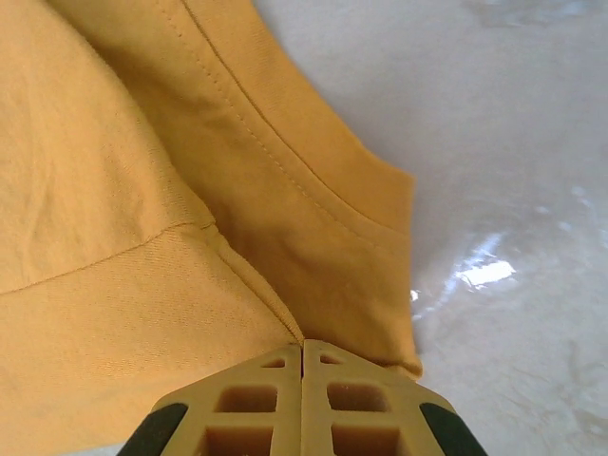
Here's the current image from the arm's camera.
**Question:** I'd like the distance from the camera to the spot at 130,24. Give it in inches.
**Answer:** I'd estimate 4.4 inches.

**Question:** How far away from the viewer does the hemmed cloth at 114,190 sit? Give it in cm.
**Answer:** That's 11.3 centimetres.

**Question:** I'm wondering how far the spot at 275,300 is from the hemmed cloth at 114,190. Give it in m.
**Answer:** Estimated: 0.059 metres.

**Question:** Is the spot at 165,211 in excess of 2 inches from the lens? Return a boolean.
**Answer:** True

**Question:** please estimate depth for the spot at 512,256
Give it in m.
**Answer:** It's 0.110 metres away.

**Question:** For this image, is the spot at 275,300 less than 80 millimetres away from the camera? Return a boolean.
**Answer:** False

